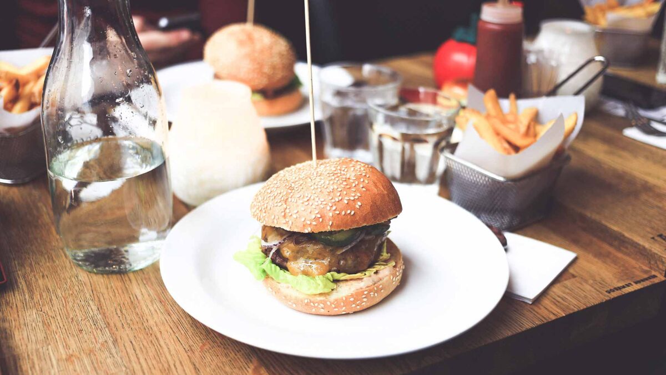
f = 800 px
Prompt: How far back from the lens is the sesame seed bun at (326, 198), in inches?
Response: Its depth is about 24.1 inches.

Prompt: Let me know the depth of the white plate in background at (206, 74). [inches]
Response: 41.1 inches.

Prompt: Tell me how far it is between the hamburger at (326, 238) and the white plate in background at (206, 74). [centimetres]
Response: It's about 48.5 centimetres.

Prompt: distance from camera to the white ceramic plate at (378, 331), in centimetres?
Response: 58.9 centimetres or so.

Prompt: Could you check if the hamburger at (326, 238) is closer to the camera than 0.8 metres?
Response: Yep.

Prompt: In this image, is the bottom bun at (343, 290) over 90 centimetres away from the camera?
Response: Nope.

